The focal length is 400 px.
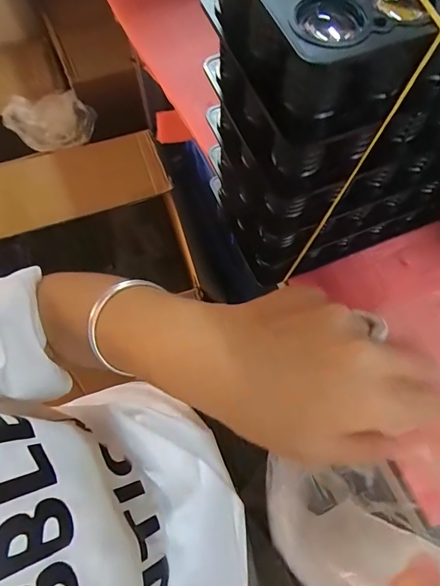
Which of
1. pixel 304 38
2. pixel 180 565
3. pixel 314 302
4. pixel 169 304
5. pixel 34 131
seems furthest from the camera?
pixel 34 131

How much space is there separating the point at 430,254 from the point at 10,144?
102.2 cm

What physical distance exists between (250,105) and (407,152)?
3.25 inches

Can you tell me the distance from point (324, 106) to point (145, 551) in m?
0.302

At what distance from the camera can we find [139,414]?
442 mm

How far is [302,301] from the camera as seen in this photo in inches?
7.67

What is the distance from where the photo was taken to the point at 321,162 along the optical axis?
0.173 meters

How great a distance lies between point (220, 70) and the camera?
0.673 feet

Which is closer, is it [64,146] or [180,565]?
[180,565]

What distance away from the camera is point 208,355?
0.190 metres

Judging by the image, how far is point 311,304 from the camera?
0.633 ft

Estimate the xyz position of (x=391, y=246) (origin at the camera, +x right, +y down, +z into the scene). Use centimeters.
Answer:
(12.5, -3.4, 28.7)

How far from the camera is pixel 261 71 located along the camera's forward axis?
16.6 cm

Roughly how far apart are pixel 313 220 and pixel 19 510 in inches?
8.81

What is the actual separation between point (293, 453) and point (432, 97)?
0.567 ft

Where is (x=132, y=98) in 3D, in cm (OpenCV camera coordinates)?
(-20.5, -45.5, 91.9)

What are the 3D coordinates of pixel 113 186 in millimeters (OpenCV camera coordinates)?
(-279, -279, 1035)

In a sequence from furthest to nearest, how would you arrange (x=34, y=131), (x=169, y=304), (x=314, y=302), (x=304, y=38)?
(x=34, y=131) → (x=169, y=304) → (x=314, y=302) → (x=304, y=38)

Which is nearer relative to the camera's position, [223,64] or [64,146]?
[223,64]

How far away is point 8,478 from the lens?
0.225 metres

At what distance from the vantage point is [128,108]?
944mm

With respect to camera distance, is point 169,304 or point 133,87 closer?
point 169,304

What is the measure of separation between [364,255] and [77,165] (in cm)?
86.5
